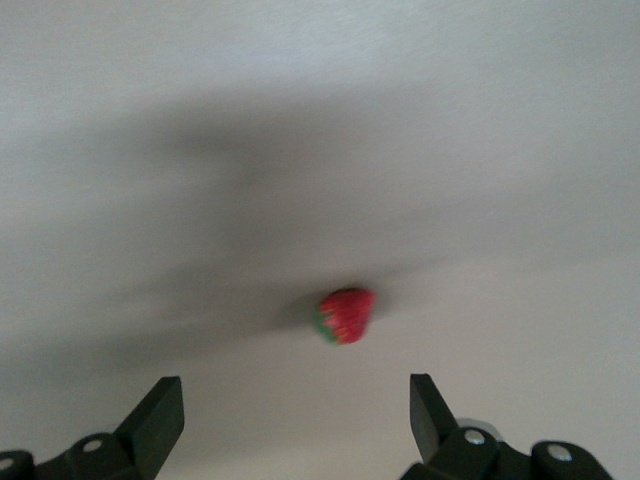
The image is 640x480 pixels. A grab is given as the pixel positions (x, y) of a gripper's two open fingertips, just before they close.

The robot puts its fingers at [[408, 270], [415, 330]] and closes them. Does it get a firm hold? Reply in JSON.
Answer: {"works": false, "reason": "misses"}

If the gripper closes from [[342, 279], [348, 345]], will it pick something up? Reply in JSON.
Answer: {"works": true}

